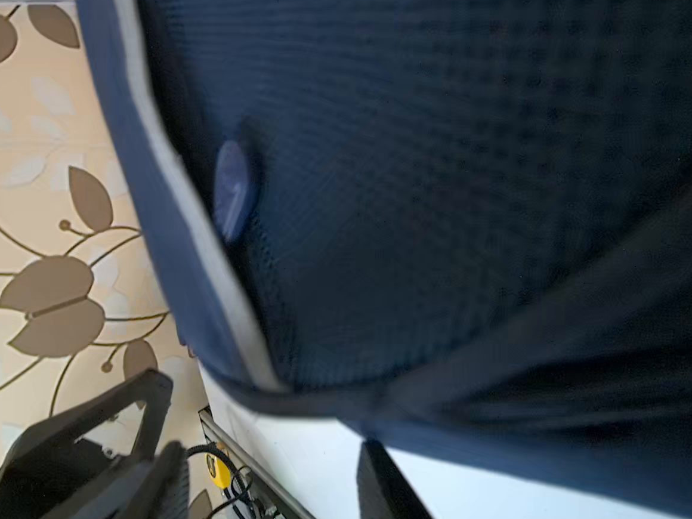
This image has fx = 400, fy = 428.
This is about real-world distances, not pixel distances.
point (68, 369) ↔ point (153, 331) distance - 15.0 centimetres.
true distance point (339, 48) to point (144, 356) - 75.2 centimetres.
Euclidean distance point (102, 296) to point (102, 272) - 3.8 centimetres.
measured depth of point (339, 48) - 6.3 centimetres.
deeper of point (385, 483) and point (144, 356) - Point (144, 356).
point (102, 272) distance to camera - 63.5 centimetres.
